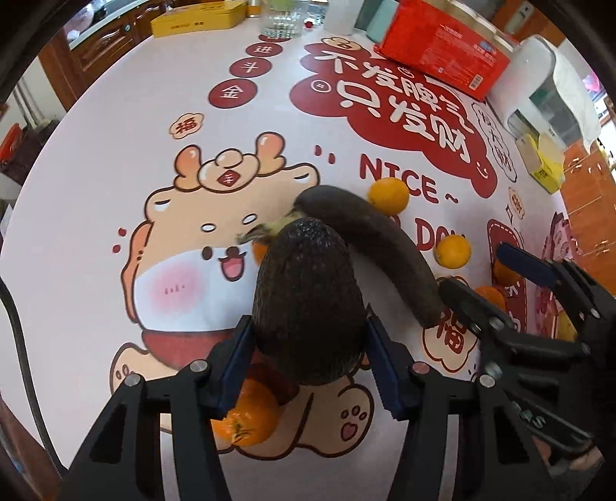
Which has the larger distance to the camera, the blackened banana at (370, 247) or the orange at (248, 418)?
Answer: The blackened banana.
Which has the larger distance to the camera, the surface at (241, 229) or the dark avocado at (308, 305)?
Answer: The surface at (241, 229).
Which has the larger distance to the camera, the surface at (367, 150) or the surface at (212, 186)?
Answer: The surface at (367, 150).
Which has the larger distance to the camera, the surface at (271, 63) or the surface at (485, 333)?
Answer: The surface at (271, 63).
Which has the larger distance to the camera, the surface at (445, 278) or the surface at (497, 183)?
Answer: The surface at (497, 183).
